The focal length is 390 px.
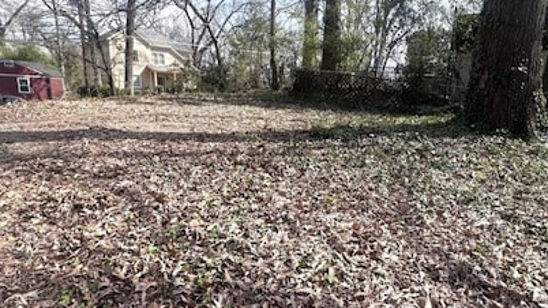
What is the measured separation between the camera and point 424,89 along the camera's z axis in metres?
9.99

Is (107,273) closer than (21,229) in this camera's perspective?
Yes

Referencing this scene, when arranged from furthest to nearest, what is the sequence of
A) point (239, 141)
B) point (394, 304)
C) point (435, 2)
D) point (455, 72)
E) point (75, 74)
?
point (75, 74)
point (435, 2)
point (455, 72)
point (239, 141)
point (394, 304)

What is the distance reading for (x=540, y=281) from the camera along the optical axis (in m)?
2.04

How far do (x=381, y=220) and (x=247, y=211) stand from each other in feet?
3.26

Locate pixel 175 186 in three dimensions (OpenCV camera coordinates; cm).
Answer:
(-84, 28, 338)

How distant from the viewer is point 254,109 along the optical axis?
9.43 meters

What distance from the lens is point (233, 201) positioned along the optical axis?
120 inches

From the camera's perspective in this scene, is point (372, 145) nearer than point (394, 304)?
No

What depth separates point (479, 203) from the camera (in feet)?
9.94

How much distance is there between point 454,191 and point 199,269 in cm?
233

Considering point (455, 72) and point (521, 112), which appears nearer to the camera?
point (521, 112)

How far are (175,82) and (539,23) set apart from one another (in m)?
17.1

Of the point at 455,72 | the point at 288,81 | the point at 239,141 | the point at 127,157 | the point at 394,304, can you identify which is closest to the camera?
the point at 394,304

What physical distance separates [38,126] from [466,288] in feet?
21.6

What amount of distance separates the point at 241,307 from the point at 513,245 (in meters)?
1.81

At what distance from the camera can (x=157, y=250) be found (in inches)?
91.6

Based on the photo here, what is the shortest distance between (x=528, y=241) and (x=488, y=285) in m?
0.70

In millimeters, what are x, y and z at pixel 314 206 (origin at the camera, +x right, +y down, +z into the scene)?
(322, 416, 2994)

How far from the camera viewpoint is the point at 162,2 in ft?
53.0

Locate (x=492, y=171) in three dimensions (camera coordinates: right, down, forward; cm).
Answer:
(223, 17, 378)

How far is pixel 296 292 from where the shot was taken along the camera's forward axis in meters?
1.96

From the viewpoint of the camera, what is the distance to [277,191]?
330 cm
